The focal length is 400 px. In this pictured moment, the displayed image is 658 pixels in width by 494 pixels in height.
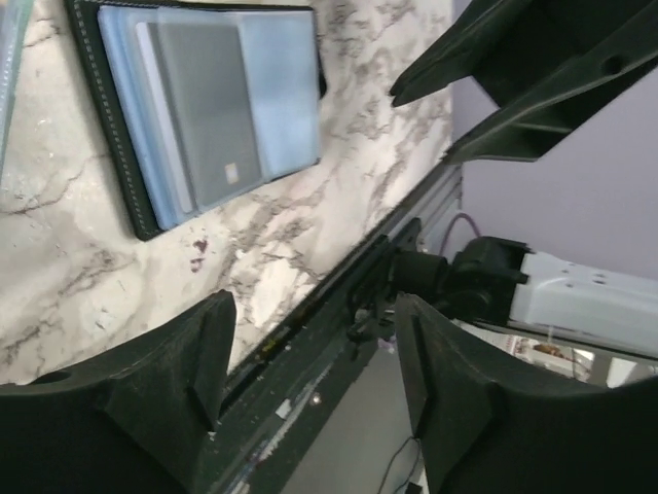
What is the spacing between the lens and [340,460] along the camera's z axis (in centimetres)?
45.5

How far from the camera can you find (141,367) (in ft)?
0.266

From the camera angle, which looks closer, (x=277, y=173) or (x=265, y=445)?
(x=277, y=173)

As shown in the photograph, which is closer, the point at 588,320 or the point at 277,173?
the point at 277,173

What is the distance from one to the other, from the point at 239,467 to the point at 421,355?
9.65 inches

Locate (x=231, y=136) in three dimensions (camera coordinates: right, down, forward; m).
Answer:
(-0.056, -0.064, 0.224)

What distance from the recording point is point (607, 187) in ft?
1.959

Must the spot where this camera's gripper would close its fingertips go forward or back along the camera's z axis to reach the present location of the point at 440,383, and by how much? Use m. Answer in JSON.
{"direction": "back", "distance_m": 0.056}

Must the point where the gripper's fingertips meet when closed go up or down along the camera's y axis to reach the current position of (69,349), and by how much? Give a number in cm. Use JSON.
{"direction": "down", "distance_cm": 2.5}

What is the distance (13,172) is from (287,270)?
0.620ft

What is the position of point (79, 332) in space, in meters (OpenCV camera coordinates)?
(-0.115, 0.037, 0.181)

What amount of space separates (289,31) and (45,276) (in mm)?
193

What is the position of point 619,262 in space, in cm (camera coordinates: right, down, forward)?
(45.5, 1.7, 63.3)

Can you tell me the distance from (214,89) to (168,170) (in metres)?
0.051

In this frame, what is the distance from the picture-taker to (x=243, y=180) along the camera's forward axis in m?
0.238

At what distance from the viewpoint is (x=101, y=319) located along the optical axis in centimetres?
18.9

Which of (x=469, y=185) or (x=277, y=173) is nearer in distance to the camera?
(x=277, y=173)

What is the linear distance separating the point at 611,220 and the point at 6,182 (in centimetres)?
72.1

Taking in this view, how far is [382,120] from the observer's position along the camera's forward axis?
420 mm

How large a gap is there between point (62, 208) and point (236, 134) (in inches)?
3.84

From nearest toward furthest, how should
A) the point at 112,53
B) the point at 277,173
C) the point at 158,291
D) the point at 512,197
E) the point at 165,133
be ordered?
1. the point at 112,53
2. the point at 165,133
3. the point at 158,291
4. the point at 277,173
5. the point at 512,197

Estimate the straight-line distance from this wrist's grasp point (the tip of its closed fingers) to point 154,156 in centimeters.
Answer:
10.6

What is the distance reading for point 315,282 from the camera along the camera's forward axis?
0.352 metres

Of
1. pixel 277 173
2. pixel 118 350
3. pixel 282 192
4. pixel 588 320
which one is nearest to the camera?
pixel 118 350

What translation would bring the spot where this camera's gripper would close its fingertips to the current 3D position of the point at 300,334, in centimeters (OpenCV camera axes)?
(-2.0, 5.2, 19.7)

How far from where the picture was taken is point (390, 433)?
596mm

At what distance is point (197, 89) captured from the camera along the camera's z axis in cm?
20.0
